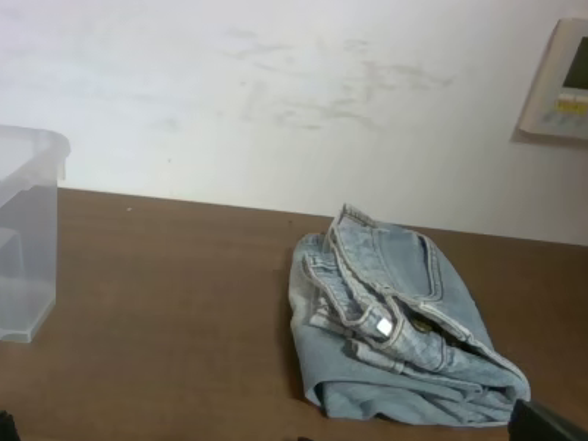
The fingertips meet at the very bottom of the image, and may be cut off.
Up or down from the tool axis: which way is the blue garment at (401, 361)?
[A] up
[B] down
[B]

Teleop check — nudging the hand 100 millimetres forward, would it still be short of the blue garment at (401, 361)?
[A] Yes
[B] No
[A]

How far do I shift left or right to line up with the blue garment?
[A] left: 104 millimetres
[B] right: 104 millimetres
[B]

